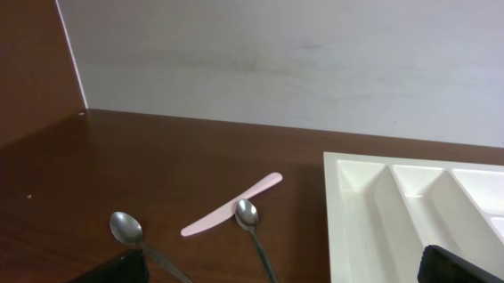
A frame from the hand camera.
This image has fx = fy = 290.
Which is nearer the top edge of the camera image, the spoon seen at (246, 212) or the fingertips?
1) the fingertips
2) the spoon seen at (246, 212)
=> 2)
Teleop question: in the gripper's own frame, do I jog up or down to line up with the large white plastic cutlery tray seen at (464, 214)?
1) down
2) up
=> 1)
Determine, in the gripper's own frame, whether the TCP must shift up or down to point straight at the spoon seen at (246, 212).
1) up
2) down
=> 2)
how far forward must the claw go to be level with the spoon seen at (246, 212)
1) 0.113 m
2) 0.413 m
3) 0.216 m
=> 3)
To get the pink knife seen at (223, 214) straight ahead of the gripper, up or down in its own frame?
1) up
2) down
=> 2)
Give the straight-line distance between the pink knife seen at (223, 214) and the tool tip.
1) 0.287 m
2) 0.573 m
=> 1)
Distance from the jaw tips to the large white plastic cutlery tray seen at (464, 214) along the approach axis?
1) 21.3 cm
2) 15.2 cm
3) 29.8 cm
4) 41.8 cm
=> 1)
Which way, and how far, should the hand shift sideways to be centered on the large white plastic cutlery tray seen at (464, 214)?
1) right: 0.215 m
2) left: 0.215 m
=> 1)
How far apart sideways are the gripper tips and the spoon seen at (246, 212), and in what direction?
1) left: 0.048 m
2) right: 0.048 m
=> 1)
